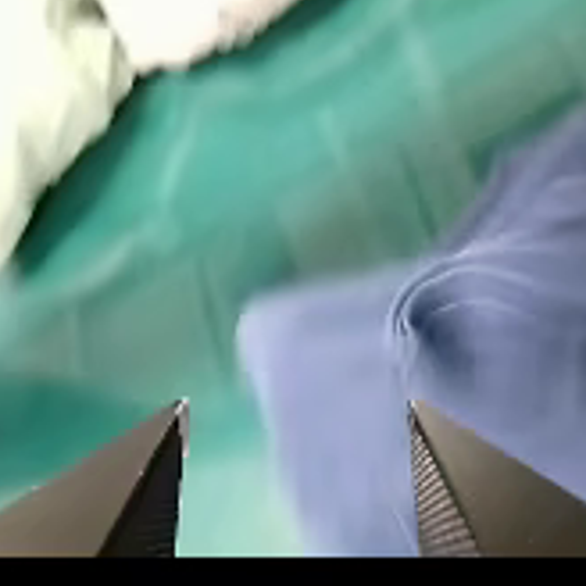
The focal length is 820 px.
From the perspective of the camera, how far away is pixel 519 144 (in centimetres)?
34.9

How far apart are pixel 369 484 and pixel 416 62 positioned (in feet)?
0.653

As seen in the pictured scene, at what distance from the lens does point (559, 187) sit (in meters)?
0.332

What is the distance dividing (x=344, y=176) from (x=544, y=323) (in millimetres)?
126

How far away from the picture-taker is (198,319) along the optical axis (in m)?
0.408

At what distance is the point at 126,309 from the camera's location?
0.437m

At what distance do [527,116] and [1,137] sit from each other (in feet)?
0.940

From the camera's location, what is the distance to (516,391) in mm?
312

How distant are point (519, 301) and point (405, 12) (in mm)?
169

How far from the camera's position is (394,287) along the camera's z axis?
35.0cm

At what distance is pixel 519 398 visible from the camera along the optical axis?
0.311 meters

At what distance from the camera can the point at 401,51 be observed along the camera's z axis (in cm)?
40.0

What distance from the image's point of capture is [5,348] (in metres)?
0.482

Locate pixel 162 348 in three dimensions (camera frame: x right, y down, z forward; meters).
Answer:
(-0.067, 0.028, 0.415)

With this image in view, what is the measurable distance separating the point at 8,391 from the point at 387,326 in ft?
0.802

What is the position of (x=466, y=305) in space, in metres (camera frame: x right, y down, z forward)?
(0.069, 0.005, 0.333)

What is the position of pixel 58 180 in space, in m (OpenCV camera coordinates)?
(-0.149, -0.072, 0.514)

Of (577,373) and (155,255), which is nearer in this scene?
(577,373)

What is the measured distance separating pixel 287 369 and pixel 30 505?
0.819 ft

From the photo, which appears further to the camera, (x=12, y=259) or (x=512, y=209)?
(x=12, y=259)
